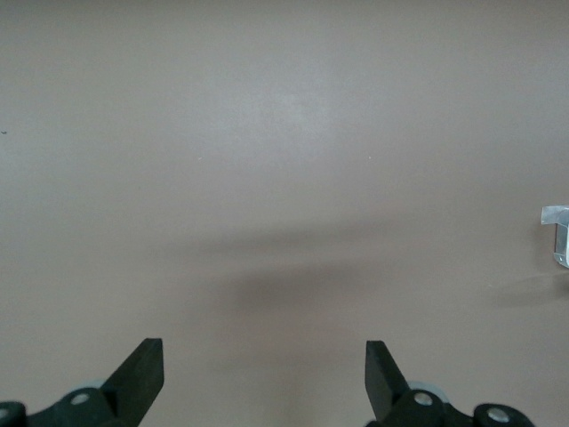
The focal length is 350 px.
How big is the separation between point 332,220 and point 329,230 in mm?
19

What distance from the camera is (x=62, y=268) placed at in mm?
585

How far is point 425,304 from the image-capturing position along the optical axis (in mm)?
599

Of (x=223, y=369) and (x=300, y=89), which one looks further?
(x=223, y=369)

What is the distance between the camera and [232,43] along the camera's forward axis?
0.530 m

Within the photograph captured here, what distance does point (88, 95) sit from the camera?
1.774 ft

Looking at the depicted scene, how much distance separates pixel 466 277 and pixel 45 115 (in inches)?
29.36

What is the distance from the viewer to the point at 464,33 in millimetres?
530

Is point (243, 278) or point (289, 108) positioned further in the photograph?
point (243, 278)

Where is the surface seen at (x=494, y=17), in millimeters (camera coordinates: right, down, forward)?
(320, -308, 527)

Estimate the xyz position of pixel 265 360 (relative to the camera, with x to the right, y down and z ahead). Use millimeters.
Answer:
(-39, 256, 614)

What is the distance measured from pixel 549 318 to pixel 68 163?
86.6 centimetres

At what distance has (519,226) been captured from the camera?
0.579m

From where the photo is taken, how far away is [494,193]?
570 millimetres

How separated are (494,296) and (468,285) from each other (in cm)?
5.2

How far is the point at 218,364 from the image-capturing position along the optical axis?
61.5cm

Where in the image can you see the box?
(558, 234)

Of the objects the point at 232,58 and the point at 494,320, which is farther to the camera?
the point at 494,320
